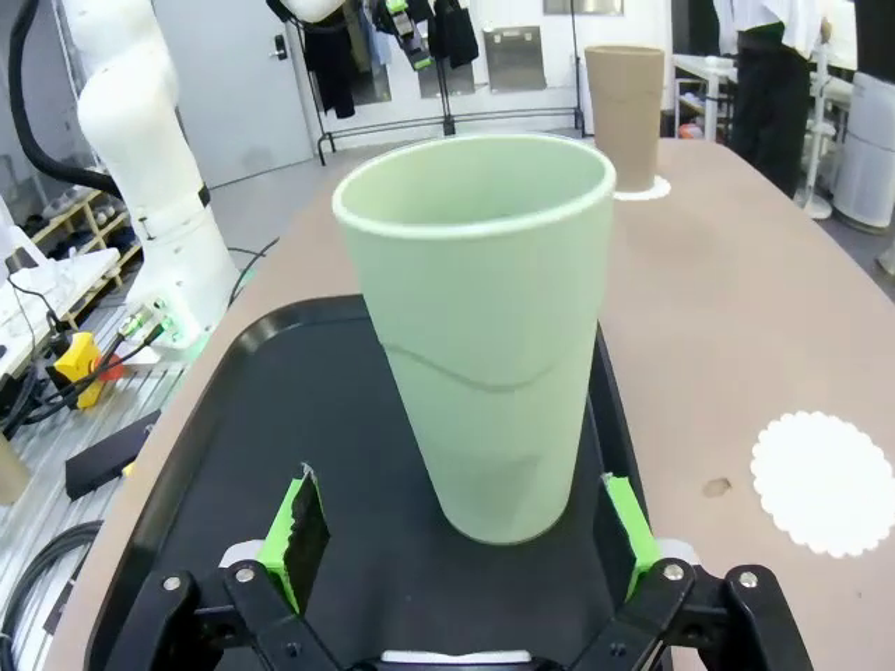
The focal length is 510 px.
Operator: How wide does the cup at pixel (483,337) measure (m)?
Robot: About 0.072 metres.
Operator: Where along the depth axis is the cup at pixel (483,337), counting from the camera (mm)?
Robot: About 137 millimetres.
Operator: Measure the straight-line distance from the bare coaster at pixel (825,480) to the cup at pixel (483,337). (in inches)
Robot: About 8.5 inches.
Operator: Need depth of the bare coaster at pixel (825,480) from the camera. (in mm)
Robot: About 213 millimetres.
